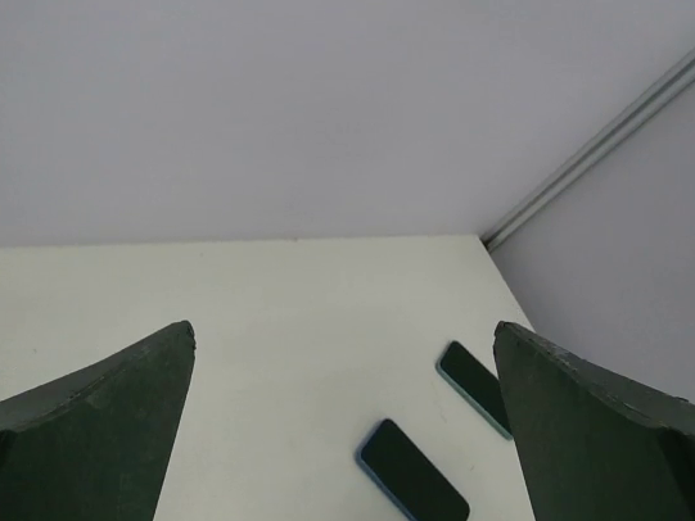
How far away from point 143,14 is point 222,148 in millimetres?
154

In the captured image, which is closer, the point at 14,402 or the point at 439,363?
the point at 14,402

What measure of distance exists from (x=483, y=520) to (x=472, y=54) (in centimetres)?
51.9

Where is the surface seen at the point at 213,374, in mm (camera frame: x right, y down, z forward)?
(-138, 117, 516)

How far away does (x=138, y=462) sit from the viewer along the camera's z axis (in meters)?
0.109

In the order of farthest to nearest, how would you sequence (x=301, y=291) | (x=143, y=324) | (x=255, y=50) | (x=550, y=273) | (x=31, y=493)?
(x=550, y=273)
(x=301, y=291)
(x=143, y=324)
(x=255, y=50)
(x=31, y=493)

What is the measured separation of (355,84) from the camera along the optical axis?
489 millimetres

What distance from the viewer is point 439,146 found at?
0.645 meters

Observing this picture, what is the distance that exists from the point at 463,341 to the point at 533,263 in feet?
0.838

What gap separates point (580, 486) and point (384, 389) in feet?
1.759

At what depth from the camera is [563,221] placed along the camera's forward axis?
0.858 metres

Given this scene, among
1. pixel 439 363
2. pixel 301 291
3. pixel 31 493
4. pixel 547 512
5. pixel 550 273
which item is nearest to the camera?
pixel 31 493

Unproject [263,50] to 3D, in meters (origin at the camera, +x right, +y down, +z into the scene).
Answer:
(-0.068, -0.172, 0.416)

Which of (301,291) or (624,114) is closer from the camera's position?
(301,291)

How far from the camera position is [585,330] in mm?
836

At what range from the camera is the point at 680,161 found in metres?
0.722

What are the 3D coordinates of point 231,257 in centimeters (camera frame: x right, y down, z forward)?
(-14.1, -0.4, 61.7)

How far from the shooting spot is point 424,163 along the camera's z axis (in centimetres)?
66.4

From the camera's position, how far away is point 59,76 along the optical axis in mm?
362

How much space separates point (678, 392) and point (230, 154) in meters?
0.715

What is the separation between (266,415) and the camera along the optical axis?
51.9cm

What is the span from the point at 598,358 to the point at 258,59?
0.711m

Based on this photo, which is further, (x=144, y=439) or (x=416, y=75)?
(x=416, y=75)
